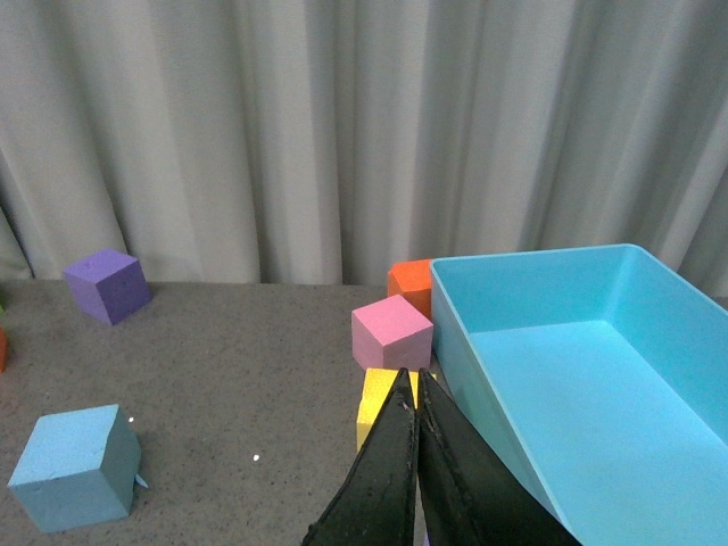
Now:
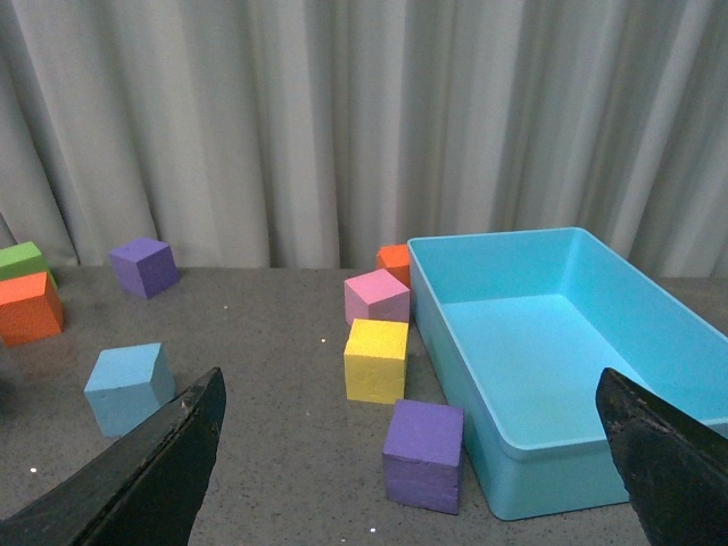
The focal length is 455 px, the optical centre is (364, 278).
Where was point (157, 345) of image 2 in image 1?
[114, 406]
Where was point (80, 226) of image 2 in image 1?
[31, 234]
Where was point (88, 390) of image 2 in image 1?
[14, 483]
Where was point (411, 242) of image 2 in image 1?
[433, 263]
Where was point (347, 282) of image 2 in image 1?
[355, 313]
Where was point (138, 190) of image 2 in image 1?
[99, 192]
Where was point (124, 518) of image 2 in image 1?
on the gripper
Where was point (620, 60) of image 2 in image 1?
[692, 38]
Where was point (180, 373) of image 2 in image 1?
[148, 432]
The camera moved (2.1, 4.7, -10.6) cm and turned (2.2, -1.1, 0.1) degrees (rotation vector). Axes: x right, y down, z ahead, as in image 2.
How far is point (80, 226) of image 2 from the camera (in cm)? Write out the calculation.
In image 1: (31, 234)
Lens distortion: small
With the camera's turn undone = (31, 234) rotated by (-2.2, 1.1, -0.1) degrees = (45, 253)
Disparity in x = 45 - 80 = -35 px
Pixels from centre = 45 - 364 = -319 px
Depth = (focal length * move right - pixels from centre * move ahead) / disparity = (455 * 2.1 - (-319) * (-10.6)) / (-35) = (955.5 - 3381.4) / (-35) = -2425.9 / (-35) = 69.3 cm
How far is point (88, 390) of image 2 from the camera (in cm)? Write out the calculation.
In image 1: (14, 483)
Lens distortion: small
With the camera's turn undone = (14, 483) rotated by (-2.2, 1.1, -0.1) degrees = (22, 502)
Disparity in y = 502 - 390 = 112 px
Pixels from centre = 502 - 278 = 224 px
Depth = (focal length * move down - pixels from centre * move ahead) / disparity = (455 * 4.7 - 224 * (-10.6)) / 112 = (2138.5 - (-2374.4)) / 112 = 4512.9 / 112 = 40.3 cm
